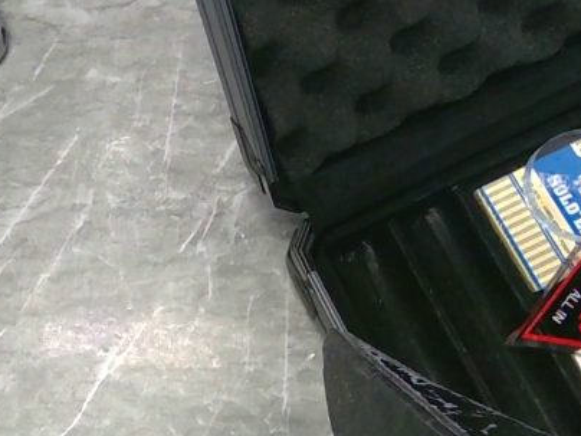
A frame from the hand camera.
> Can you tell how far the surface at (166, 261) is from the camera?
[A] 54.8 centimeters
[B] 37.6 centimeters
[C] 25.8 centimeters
[B] 37.6 centimeters
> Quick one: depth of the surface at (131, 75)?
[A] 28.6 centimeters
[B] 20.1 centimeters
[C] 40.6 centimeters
[C] 40.6 centimeters
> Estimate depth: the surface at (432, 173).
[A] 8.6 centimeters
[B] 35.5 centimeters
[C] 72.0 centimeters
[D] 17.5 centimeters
[B] 35.5 centimeters
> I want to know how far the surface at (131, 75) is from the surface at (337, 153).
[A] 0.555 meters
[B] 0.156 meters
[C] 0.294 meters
[B] 0.156 meters
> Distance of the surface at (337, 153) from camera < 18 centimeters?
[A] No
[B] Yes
[A] No
